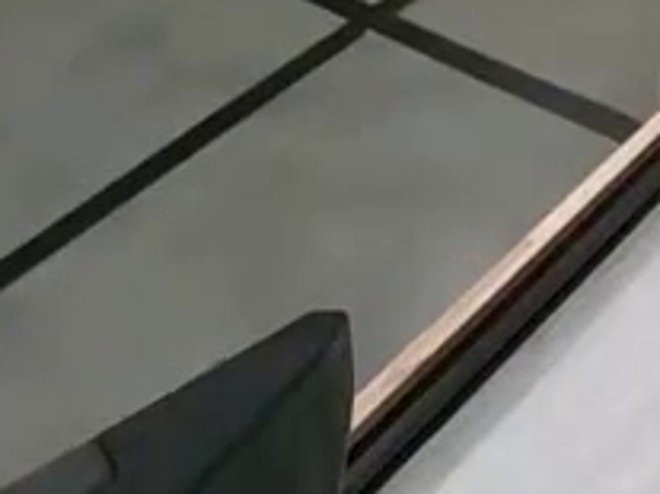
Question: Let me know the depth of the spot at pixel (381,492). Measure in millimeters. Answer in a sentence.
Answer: The z-distance from the camera to the spot at pixel (381,492) is 456 mm.

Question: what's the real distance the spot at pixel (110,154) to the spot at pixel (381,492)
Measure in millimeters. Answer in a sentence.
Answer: The real-world distance between the spot at pixel (110,154) and the spot at pixel (381,492) is approximately 1814 mm.

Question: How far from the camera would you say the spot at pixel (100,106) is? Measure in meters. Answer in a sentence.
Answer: From the lens, the spot at pixel (100,106) is about 2.319 m away.

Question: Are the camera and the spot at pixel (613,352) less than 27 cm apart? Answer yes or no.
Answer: no

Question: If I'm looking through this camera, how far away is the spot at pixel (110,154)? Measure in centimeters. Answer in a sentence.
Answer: Seen from the camera, the spot at pixel (110,154) lies at a depth of 218.9 cm.

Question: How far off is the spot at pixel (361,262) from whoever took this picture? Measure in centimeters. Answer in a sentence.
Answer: From where the picture was taken, the spot at pixel (361,262) is about 180.1 cm away.

